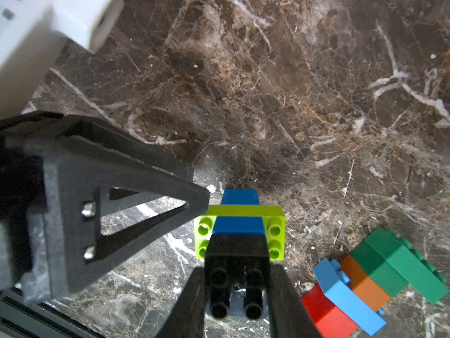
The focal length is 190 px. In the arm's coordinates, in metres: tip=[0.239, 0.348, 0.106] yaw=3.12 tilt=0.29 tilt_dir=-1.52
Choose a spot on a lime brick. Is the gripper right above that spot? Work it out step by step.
Lime brick: at (243, 211)
Where the gripper would land: (239, 276)
Gap right in the image ~ 0.002 m
Gap up in the image ~ 0.014 m
Image right, in the arm's axes = (cos(yaw), sin(yaw)) = (cos(3.12), sin(3.12)) = (-1.000, 0.022)
Image up, in the arm's axes = (-sin(yaw), cos(yaw)) = (-0.022, -1.000)
Move = gap right * image right + gap up * image up = 0.002 * (-1.000, 0.022) + 0.014 * (-0.022, -1.000) = (-0.002, -0.014) m
New position = tip + move = (0.239, 0.348) + (-0.002, -0.014) = (0.237, 0.334) m
Distance to move = sqrt((-0.002)**2 + (-0.014)**2) = 0.014 m
Lined up (within 0.02 m)? 0.014 < 0.02, so yes
